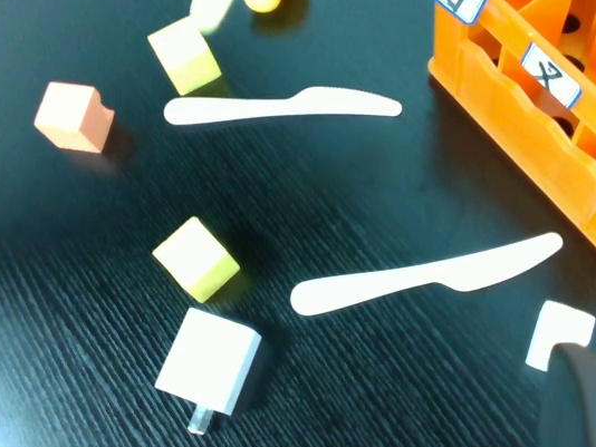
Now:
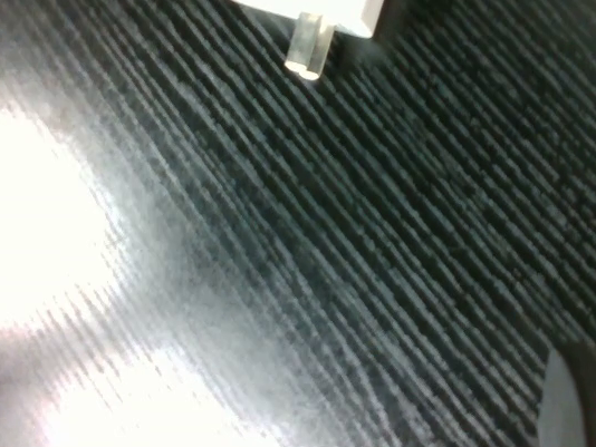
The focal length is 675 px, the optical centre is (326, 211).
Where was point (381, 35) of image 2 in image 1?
[235, 413]
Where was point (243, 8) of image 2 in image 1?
[172, 395]
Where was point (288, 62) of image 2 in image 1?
[188, 427]
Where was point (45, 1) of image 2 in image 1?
[70, 381]
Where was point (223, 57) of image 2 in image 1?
[158, 418]
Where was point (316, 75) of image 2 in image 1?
[202, 432]
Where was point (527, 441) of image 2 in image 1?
out of view
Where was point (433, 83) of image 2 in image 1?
[257, 439]
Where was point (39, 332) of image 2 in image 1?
out of view
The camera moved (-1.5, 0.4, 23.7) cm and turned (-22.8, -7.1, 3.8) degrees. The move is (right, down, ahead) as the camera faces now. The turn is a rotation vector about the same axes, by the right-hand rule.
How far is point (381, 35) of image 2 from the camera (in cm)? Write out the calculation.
In image 1: (235, 413)
Lens distortion: small
With the camera's turn undone = (235, 413) rotated by (22.8, 7.1, -3.8) degrees = (326, 140)
Disparity in y = 140 - 35 = 105 px
Pixels from centre = 140 - 211 = -71 px
Depth = (focal length × move down - pixels from centre × move ahead) / disparity = (675 × 0.4 - (-71) × 23.7) / 105 = (270 - (-1682.7)) / 105 = 1952.7 / 105 = 18.6 cm
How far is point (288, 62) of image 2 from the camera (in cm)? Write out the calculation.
In image 1: (188, 427)
Lens distortion: small
With the camera's turn undone = (188, 427) rotated by (22.8, 7.1, -3.8) degrees = (284, 155)
Disparity in y = 155 - 62 = 93 px
Pixels from centre = 155 - 211 = -56 px
Depth = (focal length × move down - pixels from centre × move ahead) / disparity = (675 × 0.4 - (-56) × 23.7) / 93 = (270 - (-1327.2)) / 93 = 1597.2 / 93 = 17.2 cm
